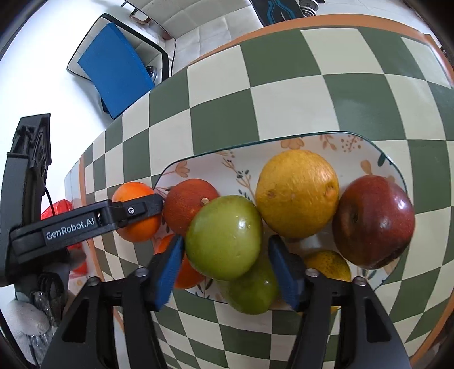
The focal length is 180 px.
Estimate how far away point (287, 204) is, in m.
0.10
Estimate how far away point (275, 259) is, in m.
0.10
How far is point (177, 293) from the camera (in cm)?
23.8
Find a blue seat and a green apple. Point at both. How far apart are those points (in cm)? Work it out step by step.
Blue seat: pixel (112, 64), depth ≈ 49.7 cm
Green apple: pixel (223, 240), depth ≈ 9.8 cm
Difference in the image plane ≈ 78.2 cm
Depth difference = 49.7 − 9.8 = 39.9 cm
Distance = √(difference in the image plane² + depth difference²) = √(78.2² + 39.9²) = 87.8 cm
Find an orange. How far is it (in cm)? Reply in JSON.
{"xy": [141, 231], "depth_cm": 14.7}
